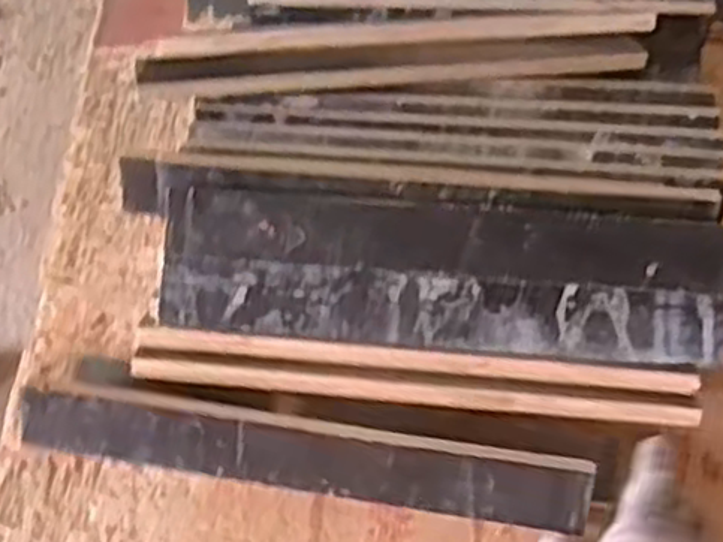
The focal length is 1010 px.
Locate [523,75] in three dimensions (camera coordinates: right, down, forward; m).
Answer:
(0.120, -0.145, 0.759)

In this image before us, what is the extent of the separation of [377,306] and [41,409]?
0.238 m

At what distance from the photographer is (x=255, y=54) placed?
0.757 m

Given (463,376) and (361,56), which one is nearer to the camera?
(463,376)

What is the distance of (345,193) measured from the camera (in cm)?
68.5

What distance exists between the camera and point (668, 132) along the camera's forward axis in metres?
0.722

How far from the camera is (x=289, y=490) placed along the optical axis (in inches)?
26.48

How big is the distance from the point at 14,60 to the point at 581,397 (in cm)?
143.2

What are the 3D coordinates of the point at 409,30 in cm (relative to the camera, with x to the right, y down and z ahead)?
(3.8, -19.0, 80.2)

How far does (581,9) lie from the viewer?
83.0 cm

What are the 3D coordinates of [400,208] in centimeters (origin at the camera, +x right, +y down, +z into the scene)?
(2.6, -4.2, 68.1)

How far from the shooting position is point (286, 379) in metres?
0.690

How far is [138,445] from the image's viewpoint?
0.673 metres

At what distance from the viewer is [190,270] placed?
69.3 centimetres

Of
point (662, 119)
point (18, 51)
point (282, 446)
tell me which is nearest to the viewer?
point (282, 446)

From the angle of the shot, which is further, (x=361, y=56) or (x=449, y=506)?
(x=361, y=56)

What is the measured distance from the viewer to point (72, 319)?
75.3 centimetres

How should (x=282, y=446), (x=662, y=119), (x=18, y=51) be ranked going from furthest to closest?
1. (x=18, y=51)
2. (x=662, y=119)
3. (x=282, y=446)

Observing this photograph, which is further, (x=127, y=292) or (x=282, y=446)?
(x=127, y=292)

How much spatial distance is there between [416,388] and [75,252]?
11.63 inches

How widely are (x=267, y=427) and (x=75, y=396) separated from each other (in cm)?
13.1

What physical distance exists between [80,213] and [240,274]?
0.627 feet

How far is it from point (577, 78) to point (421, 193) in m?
0.164
